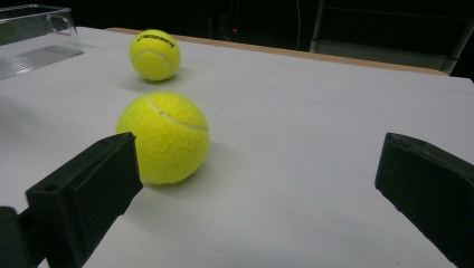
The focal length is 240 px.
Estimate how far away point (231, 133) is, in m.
0.241
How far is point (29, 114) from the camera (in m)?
0.268
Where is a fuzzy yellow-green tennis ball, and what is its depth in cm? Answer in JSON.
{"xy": [155, 51], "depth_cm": 29.8}
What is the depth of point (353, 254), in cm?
14.4
